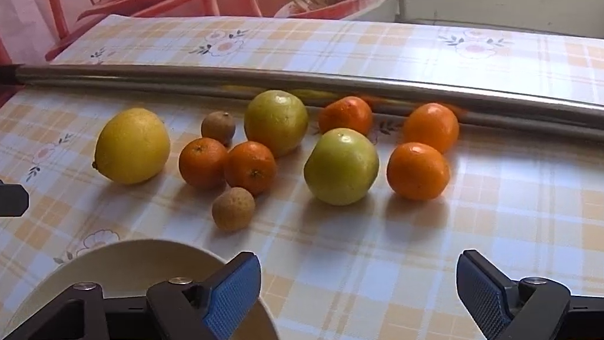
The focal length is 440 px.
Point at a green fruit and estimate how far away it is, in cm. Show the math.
Location: (341, 167)
Edge pixels: (323, 201), (361, 134)
Apparent size = sqrt((361 - 323)^2 + (201 - 134)^2) = 77 px
True size: about 4.7 cm
Depth = focal length * true size / apparent size = 440 * 4.7 / 77 = 26.9 cm
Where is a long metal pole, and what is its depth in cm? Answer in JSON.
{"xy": [570, 119], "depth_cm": 28.7}
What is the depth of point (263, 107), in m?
0.302
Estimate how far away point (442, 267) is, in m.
0.241
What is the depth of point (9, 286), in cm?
25.1
